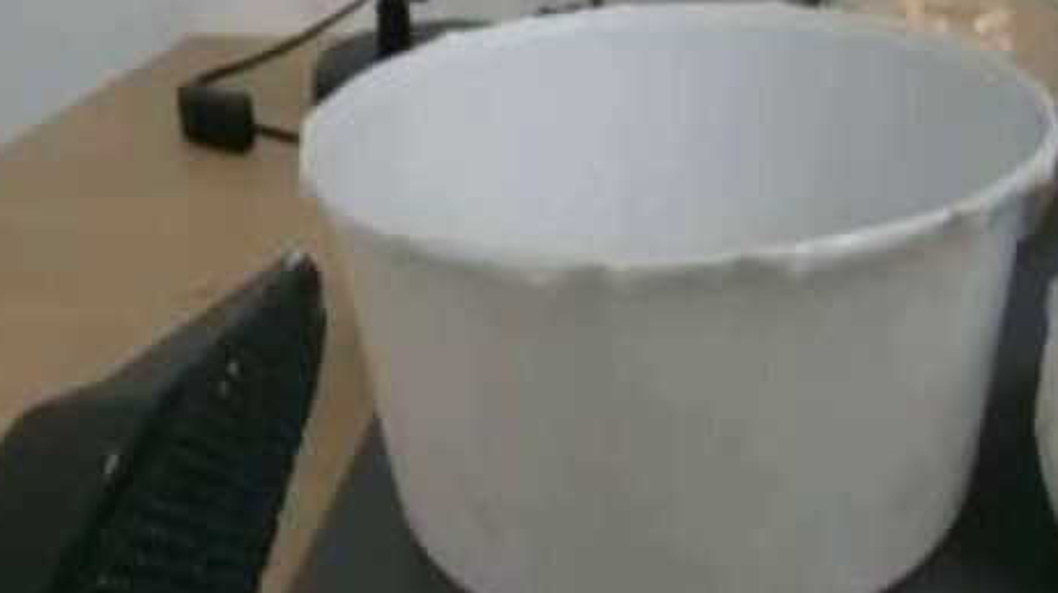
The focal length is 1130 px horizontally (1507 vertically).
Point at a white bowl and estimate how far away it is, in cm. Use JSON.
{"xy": [665, 421], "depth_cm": 26.0}
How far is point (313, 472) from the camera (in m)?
0.367
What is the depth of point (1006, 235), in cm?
28.5
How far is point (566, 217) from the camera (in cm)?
44.8
